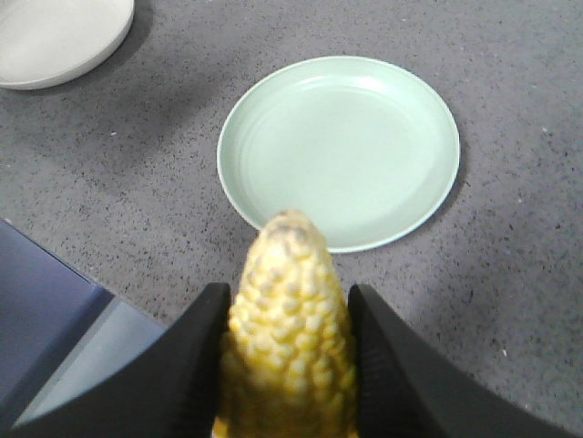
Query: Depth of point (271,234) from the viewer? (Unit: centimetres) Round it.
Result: 9 cm
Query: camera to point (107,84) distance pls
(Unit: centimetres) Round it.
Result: 47 cm
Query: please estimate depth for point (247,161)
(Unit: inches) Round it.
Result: 15 in
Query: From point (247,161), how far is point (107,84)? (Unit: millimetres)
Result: 196 mm
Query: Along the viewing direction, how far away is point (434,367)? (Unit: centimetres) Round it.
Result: 8 cm
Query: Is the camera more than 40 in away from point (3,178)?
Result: No
